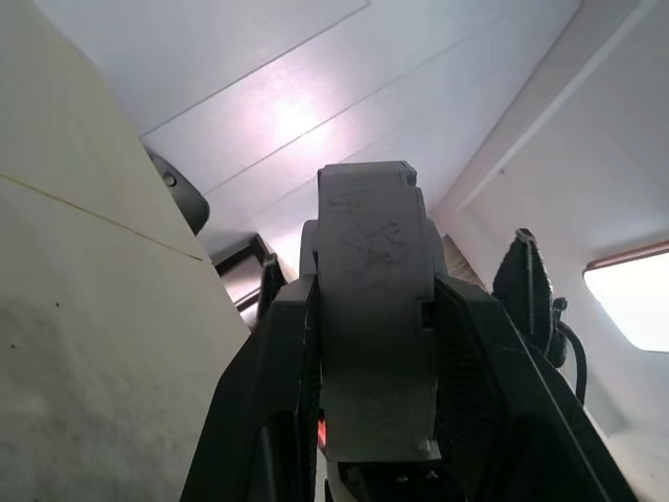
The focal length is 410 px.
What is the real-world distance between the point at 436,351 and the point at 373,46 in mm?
1038

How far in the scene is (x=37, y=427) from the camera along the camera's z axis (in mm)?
158

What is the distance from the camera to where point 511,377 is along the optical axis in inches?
2.41

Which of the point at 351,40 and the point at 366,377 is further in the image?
the point at 351,40

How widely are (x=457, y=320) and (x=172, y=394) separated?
248 millimetres

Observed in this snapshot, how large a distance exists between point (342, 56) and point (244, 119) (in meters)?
0.274

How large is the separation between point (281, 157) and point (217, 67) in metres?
0.421

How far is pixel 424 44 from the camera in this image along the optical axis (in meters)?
1.079

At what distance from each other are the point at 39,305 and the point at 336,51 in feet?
2.935

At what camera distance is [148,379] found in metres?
0.255

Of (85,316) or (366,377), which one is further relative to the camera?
(85,316)

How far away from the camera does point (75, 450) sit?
169 mm

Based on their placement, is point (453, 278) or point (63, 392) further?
point (63, 392)

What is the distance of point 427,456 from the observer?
0.102 m

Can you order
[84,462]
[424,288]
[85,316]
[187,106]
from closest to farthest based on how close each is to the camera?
1. [424,288]
2. [84,462]
3. [85,316]
4. [187,106]

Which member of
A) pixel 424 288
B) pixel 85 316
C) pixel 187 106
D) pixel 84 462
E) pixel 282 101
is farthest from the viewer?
pixel 282 101

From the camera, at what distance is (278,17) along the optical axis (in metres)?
0.787

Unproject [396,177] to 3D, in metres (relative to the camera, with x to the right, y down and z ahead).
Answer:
(0.016, -0.020, 0.105)

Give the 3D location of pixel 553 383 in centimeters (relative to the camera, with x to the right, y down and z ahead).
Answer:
(3.4, 2.0, 6.3)

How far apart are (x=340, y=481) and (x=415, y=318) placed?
0.075 meters

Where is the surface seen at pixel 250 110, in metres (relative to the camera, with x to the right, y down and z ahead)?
(-0.196, -0.343, 0.955)

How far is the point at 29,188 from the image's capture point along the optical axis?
0.819ft

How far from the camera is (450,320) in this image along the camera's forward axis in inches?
3.12
